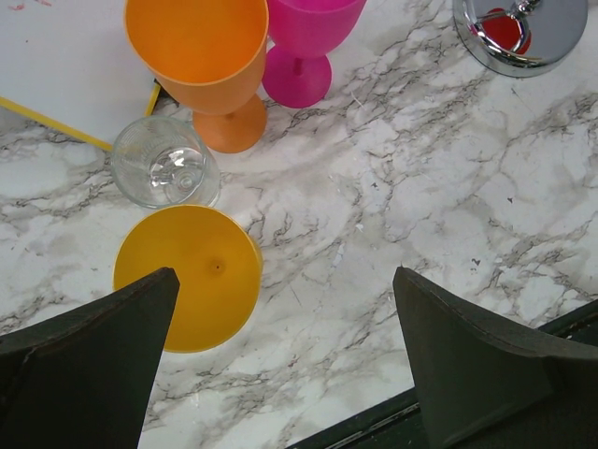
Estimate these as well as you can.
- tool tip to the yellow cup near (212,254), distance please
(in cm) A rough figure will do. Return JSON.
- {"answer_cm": 11}
